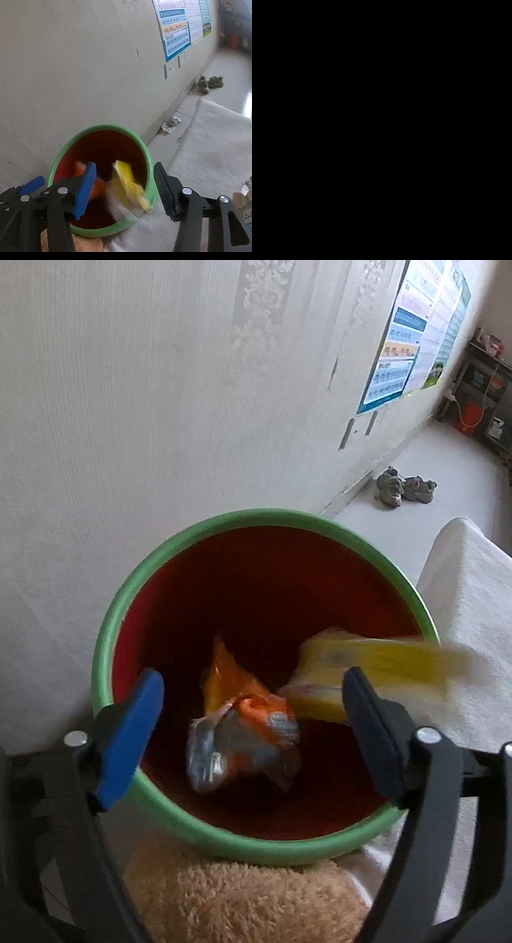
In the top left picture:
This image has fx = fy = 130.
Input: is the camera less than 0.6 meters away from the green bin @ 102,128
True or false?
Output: True.
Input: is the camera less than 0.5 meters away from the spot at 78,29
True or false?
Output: True.
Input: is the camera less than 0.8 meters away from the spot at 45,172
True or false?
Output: True.
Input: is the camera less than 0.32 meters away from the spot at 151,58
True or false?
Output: False.
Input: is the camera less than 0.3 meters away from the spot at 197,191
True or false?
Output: True.
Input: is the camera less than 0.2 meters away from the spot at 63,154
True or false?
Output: False.
